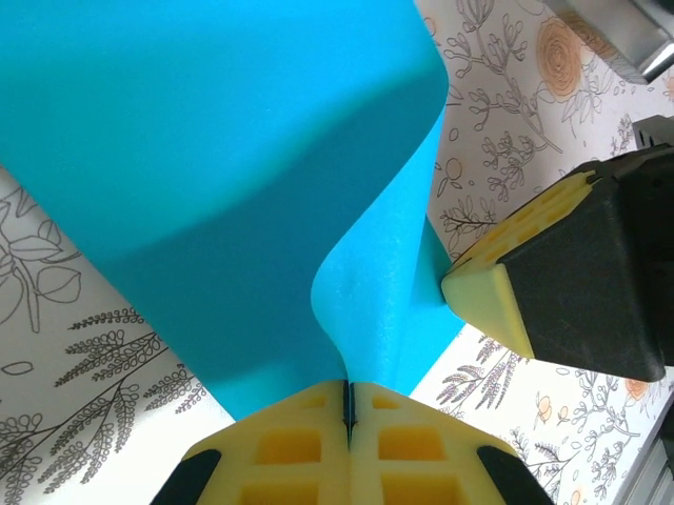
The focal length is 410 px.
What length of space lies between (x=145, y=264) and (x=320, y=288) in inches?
2.08

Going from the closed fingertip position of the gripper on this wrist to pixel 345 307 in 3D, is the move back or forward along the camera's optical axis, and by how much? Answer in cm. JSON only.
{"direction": "forward", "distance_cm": 4.2}

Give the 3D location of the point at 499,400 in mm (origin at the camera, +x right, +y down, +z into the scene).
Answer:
(74, 68, 189)

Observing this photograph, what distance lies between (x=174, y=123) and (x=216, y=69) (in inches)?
0.80

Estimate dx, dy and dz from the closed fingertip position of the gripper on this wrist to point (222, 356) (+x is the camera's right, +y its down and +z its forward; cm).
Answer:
(-3.6, -0.4, 2.5)

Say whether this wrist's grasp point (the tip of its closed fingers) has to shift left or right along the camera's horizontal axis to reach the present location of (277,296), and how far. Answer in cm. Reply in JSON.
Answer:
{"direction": "left", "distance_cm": 2.1}

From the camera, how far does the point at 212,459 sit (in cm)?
6.1

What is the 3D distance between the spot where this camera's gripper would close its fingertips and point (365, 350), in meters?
0.043

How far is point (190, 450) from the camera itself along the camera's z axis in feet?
0.208

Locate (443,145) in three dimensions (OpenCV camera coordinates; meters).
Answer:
(0.041, -0.043, 0.163)

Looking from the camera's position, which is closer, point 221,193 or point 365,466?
point 365,466

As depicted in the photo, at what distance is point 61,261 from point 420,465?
3.61 inches

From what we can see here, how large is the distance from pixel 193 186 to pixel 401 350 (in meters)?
0.092

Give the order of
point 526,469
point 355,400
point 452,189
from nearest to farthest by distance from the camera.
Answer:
point 526,469, point 355,400, point 452,189

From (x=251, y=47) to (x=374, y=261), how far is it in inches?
3.02

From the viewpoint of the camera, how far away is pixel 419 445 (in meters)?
0.071

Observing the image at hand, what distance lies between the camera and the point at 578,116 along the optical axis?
0.705 ft

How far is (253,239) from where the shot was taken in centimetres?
12.2

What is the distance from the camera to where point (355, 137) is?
0.141 meters

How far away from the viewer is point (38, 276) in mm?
95

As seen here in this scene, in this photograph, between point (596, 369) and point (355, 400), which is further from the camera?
point (596, 369)

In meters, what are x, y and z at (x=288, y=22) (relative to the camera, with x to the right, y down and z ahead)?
(-0.016, -0.071, 0.126)

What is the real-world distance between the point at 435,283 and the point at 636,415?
0.690 ft

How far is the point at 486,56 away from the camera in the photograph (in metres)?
0.174

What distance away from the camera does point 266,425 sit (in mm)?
71

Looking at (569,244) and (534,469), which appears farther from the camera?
(534,469)

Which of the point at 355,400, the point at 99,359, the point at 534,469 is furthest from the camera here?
the point at 534,469
